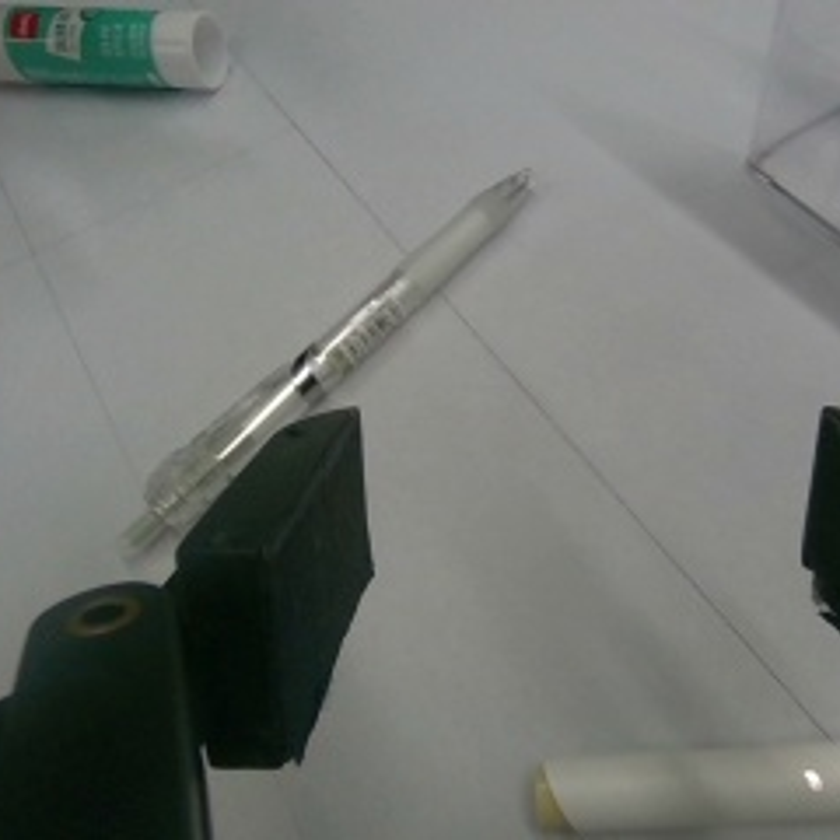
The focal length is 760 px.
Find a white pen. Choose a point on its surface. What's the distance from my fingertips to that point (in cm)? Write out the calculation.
Where the fingertips would meet: pixel (580, 463), depth ≈ 11.2 cm
White pen: pixel (197, 467), depth ≈ 18.9 cm
Forward = object depth - fingertip depth = 18.9 - 11.2 = 7.7 cm
Right of the fingertips ≈ -8.9 cm
Down from the fingertips ≈ 0.6 cm
Distance = √(forward² + right² + down²) = √(7.7² + (-8.9)² + 0.6²) = 11.8 cm
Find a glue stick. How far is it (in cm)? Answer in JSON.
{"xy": [43, 43], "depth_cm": 25.8}
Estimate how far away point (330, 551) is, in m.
0.084
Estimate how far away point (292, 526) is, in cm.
7.2
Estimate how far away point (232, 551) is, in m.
0.067
